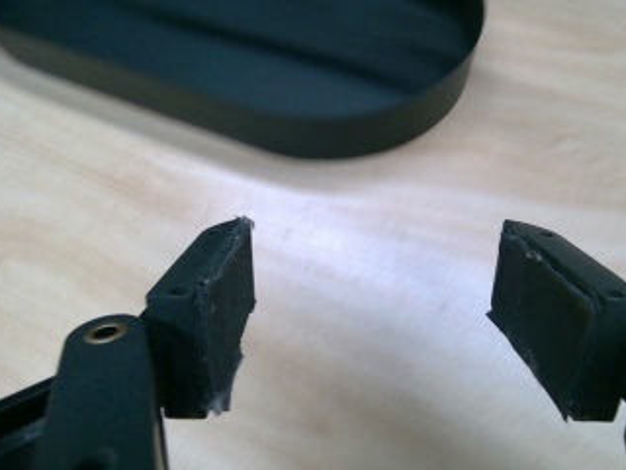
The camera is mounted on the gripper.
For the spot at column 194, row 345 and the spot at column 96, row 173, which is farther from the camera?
the spot at column 96, row 173
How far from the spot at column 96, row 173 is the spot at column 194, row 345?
about 16.2 centimeters
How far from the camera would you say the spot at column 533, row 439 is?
about 13.4 centimeters
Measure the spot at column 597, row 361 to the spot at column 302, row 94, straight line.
about 18.2 centimeters
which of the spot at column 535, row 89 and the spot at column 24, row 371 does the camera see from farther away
the spot at column 535, row 89
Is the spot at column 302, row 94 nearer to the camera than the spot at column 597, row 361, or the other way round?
the spot at column 597, row 361
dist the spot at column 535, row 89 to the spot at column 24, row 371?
about 25.4 centimeters
